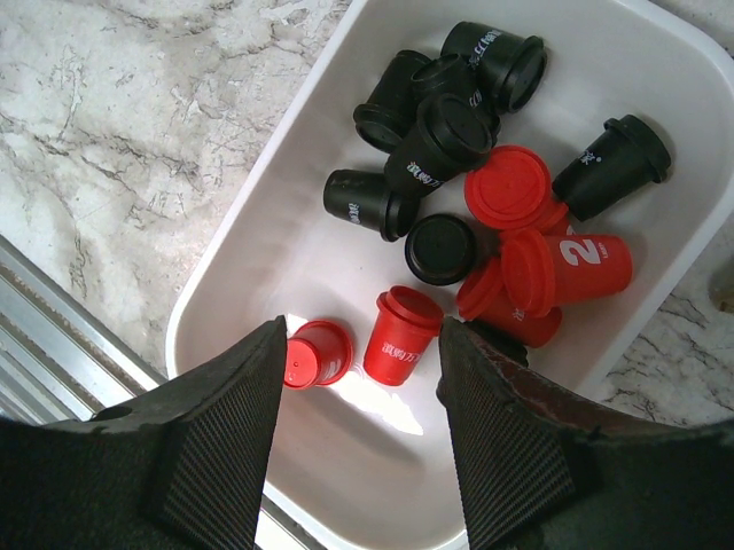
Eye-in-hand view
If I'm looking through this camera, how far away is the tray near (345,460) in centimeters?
About 24.2 centimeters.
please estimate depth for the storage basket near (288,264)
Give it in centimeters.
About 25.7 centimeters.
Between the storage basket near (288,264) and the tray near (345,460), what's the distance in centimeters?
About 11.2 centimeters.
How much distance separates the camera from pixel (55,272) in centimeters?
About 29.9 centimeters.
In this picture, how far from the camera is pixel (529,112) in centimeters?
About 22.6 centimeters.
